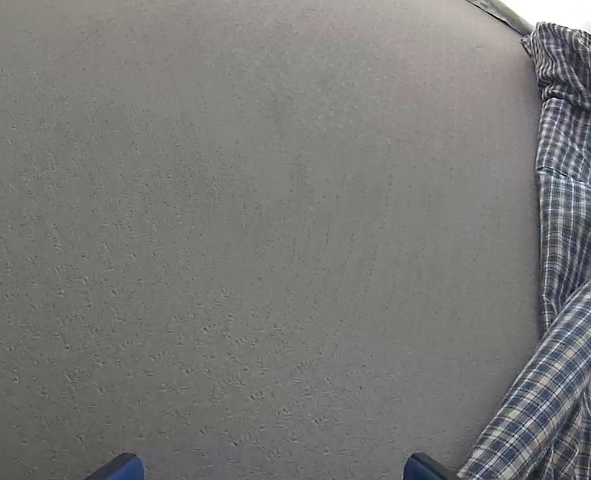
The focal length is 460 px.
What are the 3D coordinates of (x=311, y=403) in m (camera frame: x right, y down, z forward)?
(0.006, 0.060, 0.163)

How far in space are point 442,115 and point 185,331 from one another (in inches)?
9.43

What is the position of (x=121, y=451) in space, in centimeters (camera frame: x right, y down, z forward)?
(-5.8, 6.7, 13.2)

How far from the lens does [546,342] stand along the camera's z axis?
21.7cm

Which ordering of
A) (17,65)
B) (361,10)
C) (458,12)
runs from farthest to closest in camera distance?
(458,12), (361,10), (17,65)

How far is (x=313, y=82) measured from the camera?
27.6 centimetres

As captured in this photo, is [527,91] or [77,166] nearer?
[77,166]

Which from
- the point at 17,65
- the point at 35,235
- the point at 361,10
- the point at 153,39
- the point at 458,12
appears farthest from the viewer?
the point at 458,12

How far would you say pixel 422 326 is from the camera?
0.657 ft

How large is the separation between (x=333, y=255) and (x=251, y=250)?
0.123ft

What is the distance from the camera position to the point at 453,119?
31.2 cm

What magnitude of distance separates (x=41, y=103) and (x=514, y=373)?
0.275m

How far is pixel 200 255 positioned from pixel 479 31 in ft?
1.481

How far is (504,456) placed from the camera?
168 mm

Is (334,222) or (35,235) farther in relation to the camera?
(334,222)

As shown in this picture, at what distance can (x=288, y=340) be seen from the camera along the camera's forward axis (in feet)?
0.571

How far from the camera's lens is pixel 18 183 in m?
0.175

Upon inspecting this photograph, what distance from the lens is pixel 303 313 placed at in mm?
183

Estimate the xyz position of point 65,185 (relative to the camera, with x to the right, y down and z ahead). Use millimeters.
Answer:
(-98, -28, 182)

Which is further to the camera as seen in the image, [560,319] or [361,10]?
[361,10]

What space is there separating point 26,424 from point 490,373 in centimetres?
19.9

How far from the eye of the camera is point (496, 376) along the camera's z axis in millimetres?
200

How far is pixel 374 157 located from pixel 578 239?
6.45 inches
